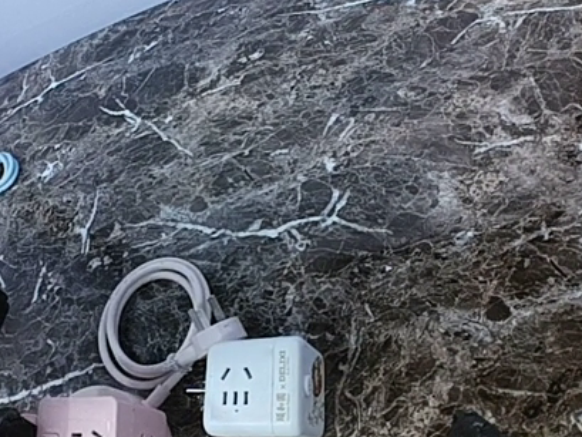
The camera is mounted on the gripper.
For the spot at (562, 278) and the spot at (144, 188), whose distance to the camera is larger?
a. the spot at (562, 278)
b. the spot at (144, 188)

b. the spot at (144, 188)

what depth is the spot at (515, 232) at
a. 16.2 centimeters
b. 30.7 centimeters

b. 30.7 centimeters

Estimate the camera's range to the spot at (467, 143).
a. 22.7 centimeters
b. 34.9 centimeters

b. 34.9 centimeters

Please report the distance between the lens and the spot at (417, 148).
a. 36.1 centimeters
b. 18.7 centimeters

a. 36.1 centimeters

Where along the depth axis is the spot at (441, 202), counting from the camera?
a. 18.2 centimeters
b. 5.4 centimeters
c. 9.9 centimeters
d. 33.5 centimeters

d. 33.5 centimeters

